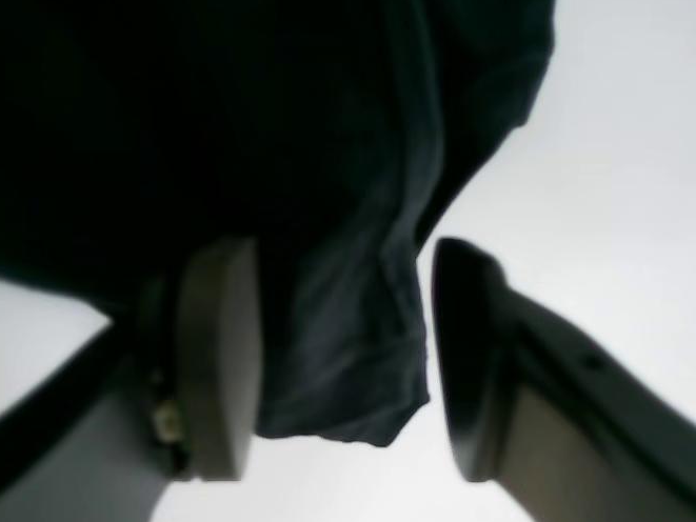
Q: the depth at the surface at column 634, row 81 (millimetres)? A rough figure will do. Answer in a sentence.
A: The camera sees the surface at column 634, row 81 at a depth of 201mm.
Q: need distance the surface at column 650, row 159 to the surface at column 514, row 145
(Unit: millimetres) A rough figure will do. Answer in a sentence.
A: The surface at column 650, row 159 and the surface at column 514, row 145 sit about 51mm from each other.
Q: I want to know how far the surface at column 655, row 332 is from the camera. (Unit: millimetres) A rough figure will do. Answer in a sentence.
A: The estimated depth of the surface at column 655, row 332 from the camera is 219mm.
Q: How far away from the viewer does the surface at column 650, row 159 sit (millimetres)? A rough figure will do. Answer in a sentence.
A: The surface at column 650, row 159 is at a depth of 207mm.
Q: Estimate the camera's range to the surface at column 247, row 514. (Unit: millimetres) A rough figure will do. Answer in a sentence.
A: The z-distance from the camera to the surface at column 247, row 514 is 207mm.
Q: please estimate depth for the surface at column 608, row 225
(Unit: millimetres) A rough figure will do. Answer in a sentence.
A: The distance between the camera and the surface at column 608, row 225 comes out to 209mm.
